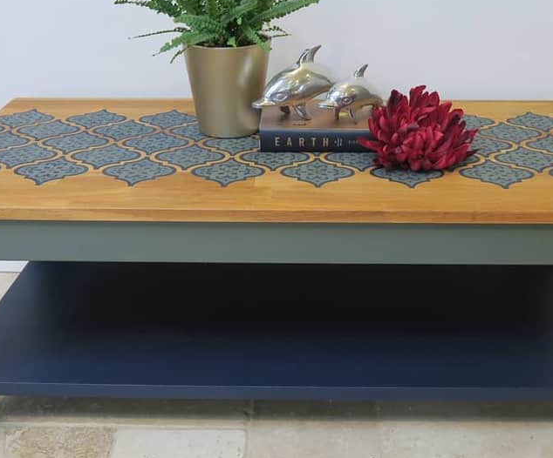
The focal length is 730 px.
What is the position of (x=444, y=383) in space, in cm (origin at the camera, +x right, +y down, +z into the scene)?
(28, 26, 123)

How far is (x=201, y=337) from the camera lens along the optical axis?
1.36m

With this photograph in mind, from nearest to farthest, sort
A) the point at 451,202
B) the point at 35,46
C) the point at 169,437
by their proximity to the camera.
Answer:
1. the point at 451,202
2. the point at 169,437
3. the point at 35,46

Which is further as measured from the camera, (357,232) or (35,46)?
(35,46)

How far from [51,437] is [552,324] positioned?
95cm

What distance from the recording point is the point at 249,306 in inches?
56.8

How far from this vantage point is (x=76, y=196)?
113 cm

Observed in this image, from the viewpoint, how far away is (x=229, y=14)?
4.23 ft

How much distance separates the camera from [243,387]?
124 cm

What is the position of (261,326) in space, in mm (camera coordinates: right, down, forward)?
(-29, 185, 1390)

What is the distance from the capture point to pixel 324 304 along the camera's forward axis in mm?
1454

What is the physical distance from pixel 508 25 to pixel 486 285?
583mm

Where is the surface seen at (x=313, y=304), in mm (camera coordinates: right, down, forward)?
(74, 150, 1454)

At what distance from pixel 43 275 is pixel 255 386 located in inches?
23.8

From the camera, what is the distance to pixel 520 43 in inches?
63.9

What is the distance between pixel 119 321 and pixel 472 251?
69 centimetres

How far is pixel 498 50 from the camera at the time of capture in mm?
1632

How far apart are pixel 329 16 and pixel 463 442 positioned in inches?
36.6

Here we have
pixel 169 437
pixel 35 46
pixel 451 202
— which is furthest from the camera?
pixel 35 46

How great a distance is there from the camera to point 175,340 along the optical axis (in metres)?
1.35

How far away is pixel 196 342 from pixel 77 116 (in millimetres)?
550

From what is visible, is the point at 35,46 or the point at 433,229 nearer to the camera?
the point at 433,229
